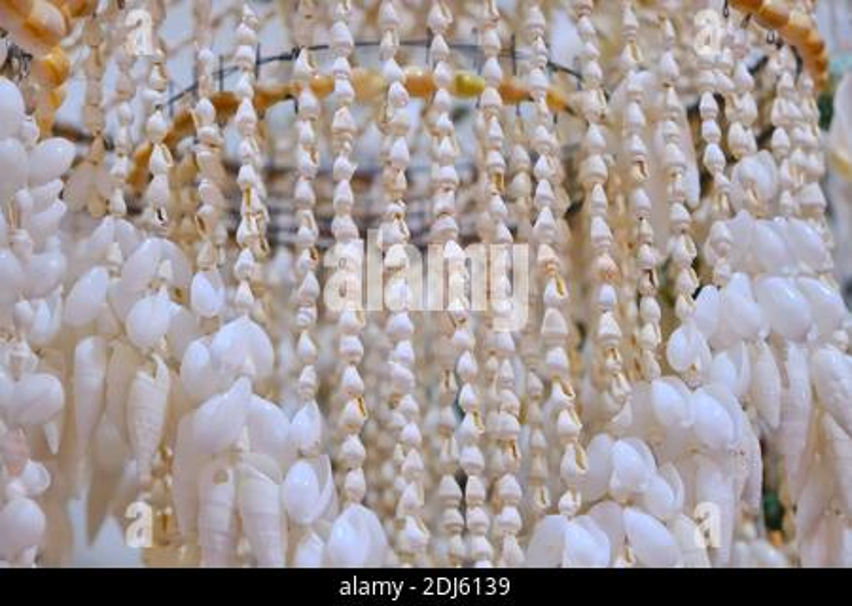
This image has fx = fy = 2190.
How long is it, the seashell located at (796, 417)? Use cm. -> Approximately 4.2 cm.
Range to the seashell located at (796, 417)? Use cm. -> Approximately 62.2 cm.
